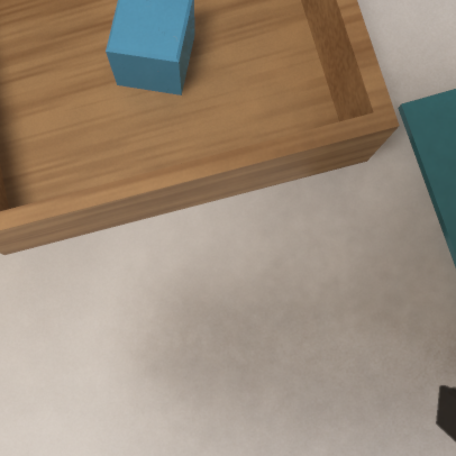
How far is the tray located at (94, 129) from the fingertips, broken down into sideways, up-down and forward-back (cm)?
Left: 4.2 cm; up: 7.1 cm; forward: 12.4 cm.
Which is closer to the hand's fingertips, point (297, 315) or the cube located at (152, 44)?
Point (297, 315).
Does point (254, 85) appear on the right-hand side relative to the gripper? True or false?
True.
